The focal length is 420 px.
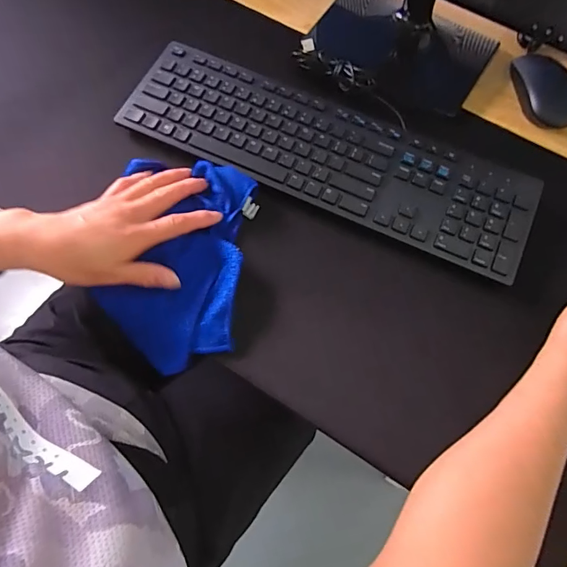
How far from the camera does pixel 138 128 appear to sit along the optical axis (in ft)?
1.48

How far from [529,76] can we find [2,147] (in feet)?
2.02

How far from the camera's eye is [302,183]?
1.398 ft

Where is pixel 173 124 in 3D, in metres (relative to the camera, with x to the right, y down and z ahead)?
(-0.118, -0.170, 0.448)

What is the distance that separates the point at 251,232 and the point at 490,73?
364 mm

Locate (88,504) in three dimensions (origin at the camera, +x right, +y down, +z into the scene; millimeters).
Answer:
(-114, 129, 244)

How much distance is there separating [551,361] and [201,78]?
0.44m

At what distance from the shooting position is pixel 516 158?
454 mm

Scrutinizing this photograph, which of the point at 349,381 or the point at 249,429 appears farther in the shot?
the point at 249,429

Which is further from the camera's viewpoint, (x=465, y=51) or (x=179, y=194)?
(x=465, y=51)

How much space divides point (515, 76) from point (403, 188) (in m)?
0.23

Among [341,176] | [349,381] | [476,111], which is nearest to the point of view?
[349,381]

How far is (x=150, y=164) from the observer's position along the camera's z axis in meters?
0.43

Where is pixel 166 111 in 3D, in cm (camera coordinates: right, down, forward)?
(-12.7, -18.6, 45.3)

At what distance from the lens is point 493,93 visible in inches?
19.75

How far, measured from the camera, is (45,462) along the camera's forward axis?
259mm

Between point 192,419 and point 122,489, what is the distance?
11.14 inches

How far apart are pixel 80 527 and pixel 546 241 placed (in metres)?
0.44

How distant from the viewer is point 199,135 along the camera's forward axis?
1.460 feet

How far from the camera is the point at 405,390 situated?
1.220ft

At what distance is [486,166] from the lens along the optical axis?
1.433 feet

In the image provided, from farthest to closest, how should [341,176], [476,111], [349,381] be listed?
[476,111], [341,176], [349,381]

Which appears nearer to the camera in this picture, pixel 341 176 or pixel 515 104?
pixel 341 176
